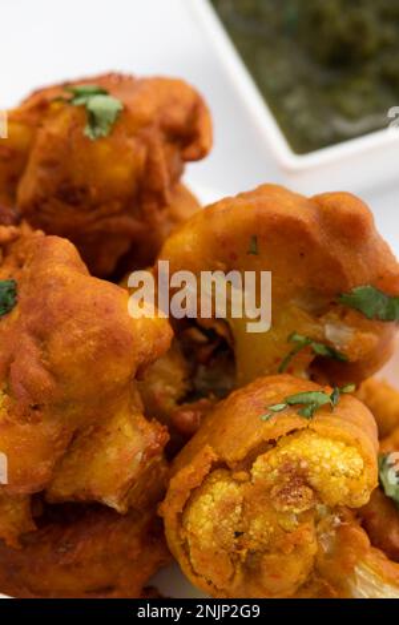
The scene depth at the crispy fritter at pixel [265, 490] is 26.8 centimetres.
The real-world distance between the crispy fritter at pixel [265, 490] and the chopped coriander leaf at pixel [309, 402] is approximately 1.9 centimetres.
